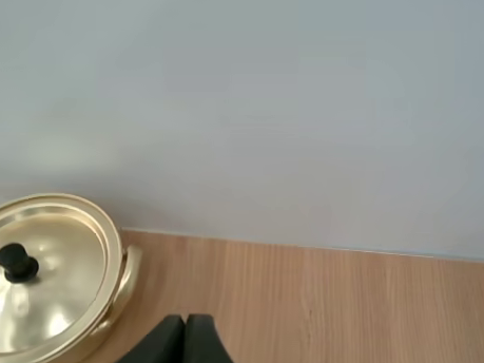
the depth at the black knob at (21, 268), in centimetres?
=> About 33.4 centimetres.
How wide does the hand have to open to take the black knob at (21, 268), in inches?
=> 0.9 inches, roughly.
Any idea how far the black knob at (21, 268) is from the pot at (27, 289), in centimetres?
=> Approximately 2.0 centimetres.
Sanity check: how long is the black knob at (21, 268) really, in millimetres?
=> It measures roughly 33 millimetres.
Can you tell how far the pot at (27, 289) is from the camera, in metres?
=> About 0.341 metres.
